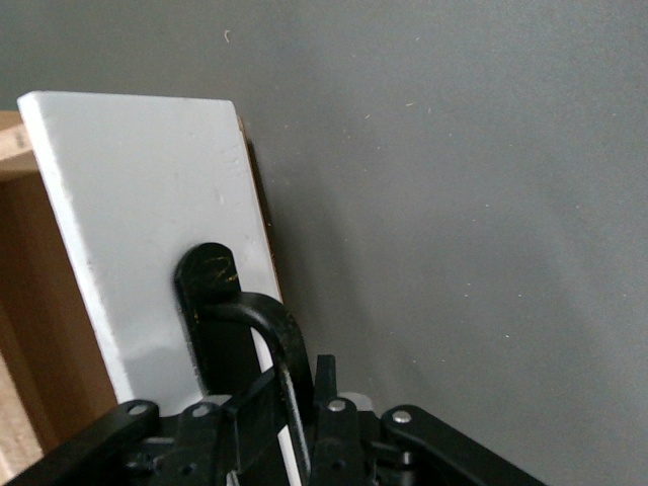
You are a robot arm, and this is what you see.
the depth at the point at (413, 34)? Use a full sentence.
The distance between the lens and the point at (413, 34) is 24.3 cm.
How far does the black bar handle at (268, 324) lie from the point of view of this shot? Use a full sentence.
The picture puts the black bar handle at (268, 324) at a depth of 14.7 cm.
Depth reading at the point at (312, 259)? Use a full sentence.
Seen from the camera, the point at (312, 259) lies at a depth of 31.8 cm.
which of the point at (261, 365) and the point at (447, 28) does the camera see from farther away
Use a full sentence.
Of the point at (261, 365) and the point at (447, 28), the one with the larger depth is the point at (447, 28).
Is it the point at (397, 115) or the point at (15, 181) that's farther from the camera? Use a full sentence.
For the point at (397, 115) versus the point at (15, 181), the deeper object is the point at (397, 115).
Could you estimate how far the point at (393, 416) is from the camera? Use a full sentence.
The range from the camera to the point at (393, 416) is 11.1 cm.
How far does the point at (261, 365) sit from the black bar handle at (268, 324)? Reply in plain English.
Straight-line distance, the black bar handle at (268, 324) to the point at (261, 365): 3.7 cm.
